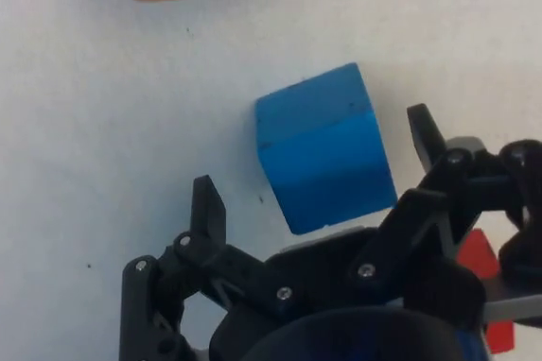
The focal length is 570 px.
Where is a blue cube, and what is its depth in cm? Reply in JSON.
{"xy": [322, 157], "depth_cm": 23.7}
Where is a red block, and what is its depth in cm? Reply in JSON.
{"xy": [476, 256], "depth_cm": 30.7}
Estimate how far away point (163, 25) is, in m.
0.26
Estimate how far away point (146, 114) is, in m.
0.28
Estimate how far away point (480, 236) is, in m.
0.32
